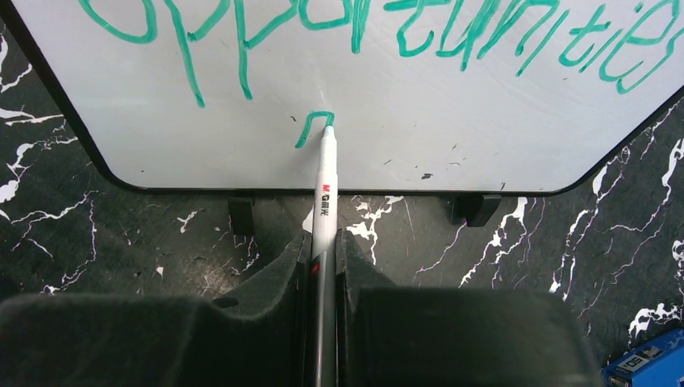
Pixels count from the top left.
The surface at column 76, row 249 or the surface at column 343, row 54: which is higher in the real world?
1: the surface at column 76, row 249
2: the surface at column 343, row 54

2

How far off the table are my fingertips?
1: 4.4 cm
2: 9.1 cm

2

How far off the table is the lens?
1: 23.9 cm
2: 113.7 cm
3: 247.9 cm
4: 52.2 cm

1

